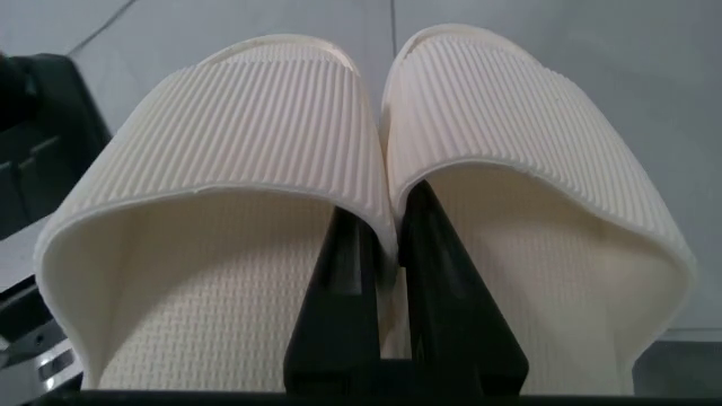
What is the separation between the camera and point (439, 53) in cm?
13.4

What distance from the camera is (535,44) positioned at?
1.119 ft

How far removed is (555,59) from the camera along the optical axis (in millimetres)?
332

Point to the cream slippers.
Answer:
(227, 124)
